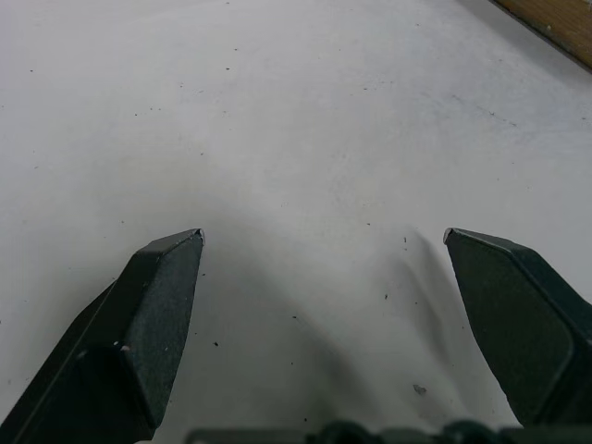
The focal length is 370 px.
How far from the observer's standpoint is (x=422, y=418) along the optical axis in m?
0.092

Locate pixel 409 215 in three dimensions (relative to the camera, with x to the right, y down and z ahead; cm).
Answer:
(3.9, -0.3, 12.5)

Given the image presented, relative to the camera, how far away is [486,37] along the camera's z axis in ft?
0.671

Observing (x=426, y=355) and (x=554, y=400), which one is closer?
(x=554, y=400)

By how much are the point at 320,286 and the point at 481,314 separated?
0.141 ft

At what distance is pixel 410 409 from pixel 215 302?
5.9cm

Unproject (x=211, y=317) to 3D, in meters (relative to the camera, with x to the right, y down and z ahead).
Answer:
(-0.023, 0.026, 0.100)

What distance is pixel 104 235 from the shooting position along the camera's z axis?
11.0cm

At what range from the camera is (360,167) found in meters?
0.135

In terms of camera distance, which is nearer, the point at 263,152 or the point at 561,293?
the point at 561,293

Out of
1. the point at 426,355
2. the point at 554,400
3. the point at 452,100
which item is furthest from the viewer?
the point at 452,100

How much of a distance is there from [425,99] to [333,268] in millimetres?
99

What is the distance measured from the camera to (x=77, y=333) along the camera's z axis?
2.42 inches

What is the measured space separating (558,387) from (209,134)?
12.3 centimetres

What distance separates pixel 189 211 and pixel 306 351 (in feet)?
0.187

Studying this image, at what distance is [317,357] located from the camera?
98mm

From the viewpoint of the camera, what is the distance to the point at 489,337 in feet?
0.265

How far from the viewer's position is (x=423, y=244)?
0.119m

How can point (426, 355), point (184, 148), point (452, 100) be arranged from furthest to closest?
point (452, 100)
point (184, 148)
point (426, 355)

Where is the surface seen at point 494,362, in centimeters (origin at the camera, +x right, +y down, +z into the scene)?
(4.3, 3.0, 7.9)

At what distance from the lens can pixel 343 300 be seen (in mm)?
106

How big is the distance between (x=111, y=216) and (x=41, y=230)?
0.020 m

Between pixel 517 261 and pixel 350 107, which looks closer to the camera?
pixel 517 261
